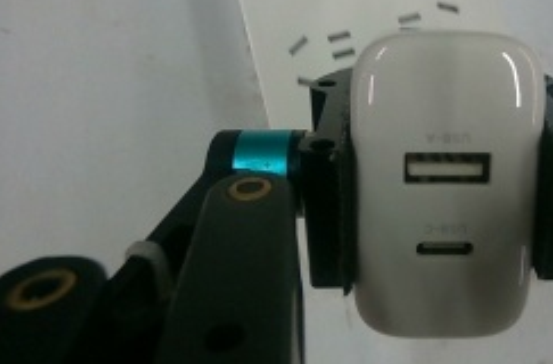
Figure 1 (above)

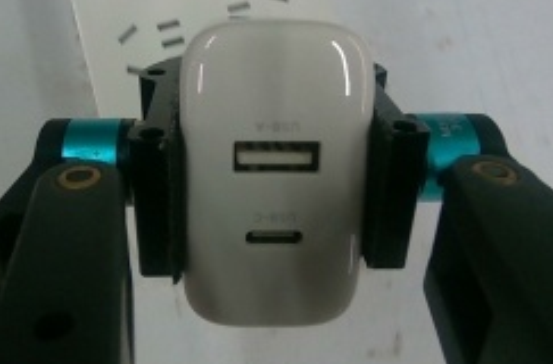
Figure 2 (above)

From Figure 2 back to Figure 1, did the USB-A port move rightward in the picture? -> Yes.
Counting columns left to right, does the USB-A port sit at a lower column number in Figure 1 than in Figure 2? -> No.
